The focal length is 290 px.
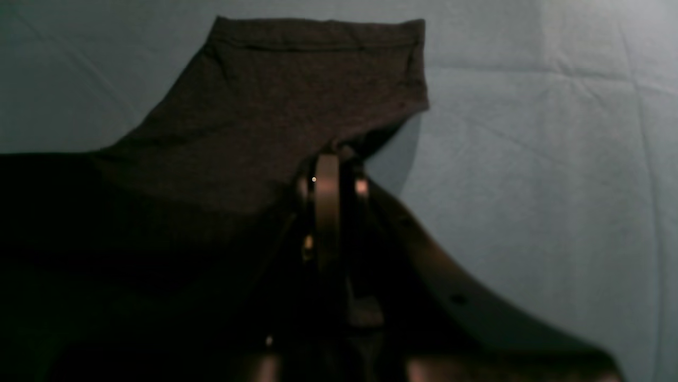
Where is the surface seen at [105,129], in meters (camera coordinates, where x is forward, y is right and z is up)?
(0.218, -0.178, 0.047)

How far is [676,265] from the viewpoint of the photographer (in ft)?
0.594

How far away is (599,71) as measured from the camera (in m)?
0.210

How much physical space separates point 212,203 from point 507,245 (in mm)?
186

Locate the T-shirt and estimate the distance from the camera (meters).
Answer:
(238,138), 0.187 meters

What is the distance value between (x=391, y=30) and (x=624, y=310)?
0.237m

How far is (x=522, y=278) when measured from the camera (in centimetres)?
18.0

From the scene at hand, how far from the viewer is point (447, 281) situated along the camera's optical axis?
62 millimetres

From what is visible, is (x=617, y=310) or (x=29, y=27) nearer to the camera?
(x=617, y=310)

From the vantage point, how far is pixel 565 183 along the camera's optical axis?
0.192m

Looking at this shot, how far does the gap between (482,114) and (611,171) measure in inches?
3.66

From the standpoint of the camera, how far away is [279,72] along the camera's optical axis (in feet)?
0.643

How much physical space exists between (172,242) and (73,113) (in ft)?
0.491

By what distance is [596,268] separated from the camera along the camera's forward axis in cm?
18.0

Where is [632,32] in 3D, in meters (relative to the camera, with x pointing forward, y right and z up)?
(0.218, 0.224, 0.122)

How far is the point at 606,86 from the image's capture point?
0.207m
